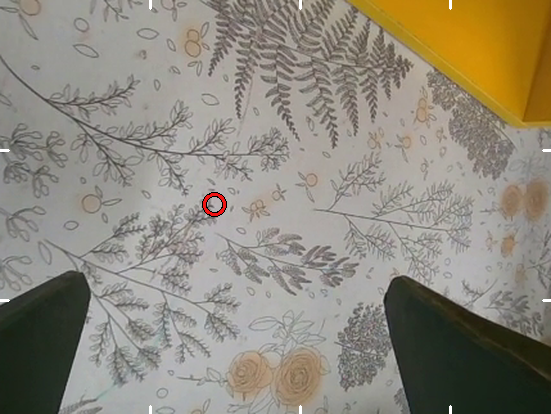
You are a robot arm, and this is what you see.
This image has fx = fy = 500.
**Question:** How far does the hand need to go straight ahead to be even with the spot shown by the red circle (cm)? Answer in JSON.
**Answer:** {"answer_cm": 10.1}

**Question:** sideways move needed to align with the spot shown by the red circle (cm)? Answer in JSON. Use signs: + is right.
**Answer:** {"right_cm": -1.1}

